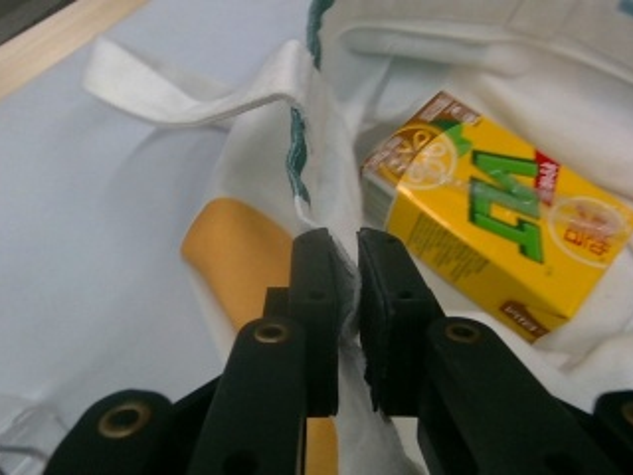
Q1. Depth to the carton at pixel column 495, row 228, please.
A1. Approx. 0.181 meters.

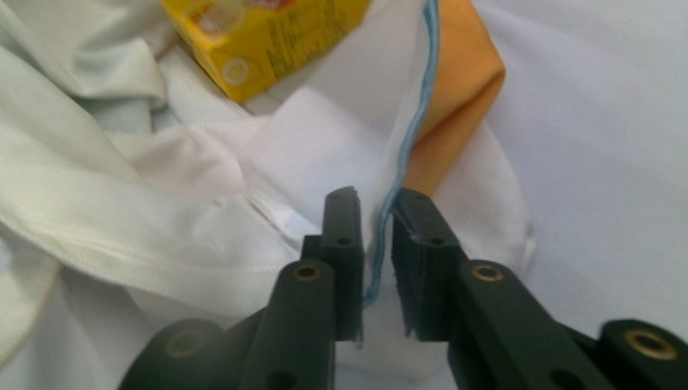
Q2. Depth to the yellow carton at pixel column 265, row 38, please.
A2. Approx. 0.184 meters.

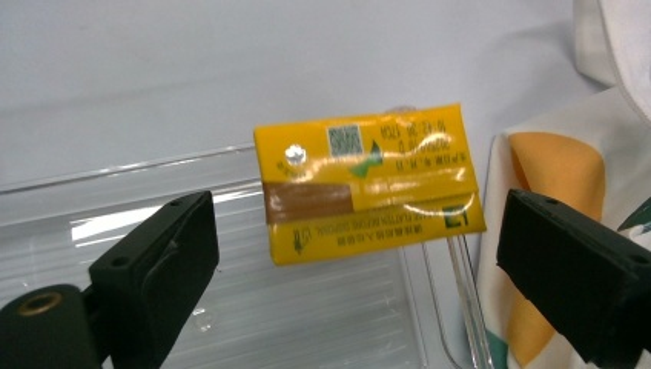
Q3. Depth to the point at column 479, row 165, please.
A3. Approx. 0.227 meters.

